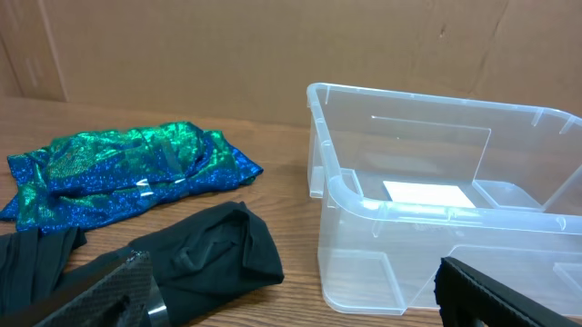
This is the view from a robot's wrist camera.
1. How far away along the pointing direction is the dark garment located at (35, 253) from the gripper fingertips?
0.123 meters
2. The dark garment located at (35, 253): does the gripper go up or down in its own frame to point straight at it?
down
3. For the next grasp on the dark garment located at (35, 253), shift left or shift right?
left
